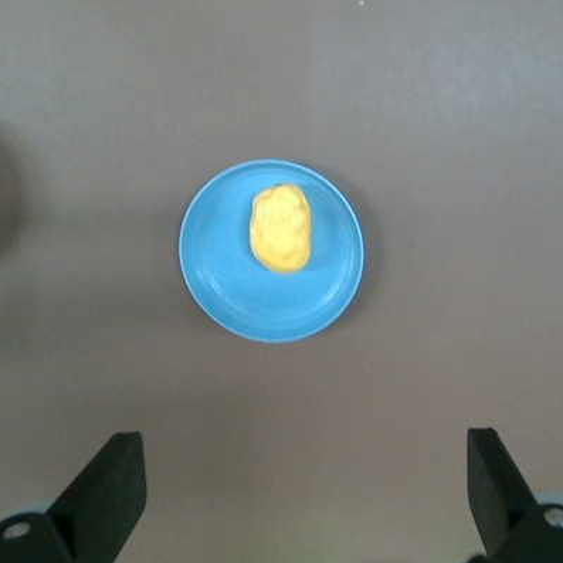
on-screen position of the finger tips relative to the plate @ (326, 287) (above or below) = below
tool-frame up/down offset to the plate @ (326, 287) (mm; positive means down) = 43
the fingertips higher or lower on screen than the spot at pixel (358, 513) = higher
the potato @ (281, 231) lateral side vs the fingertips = left
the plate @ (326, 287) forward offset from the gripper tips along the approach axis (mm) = 432
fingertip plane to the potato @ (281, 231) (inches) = 15.1
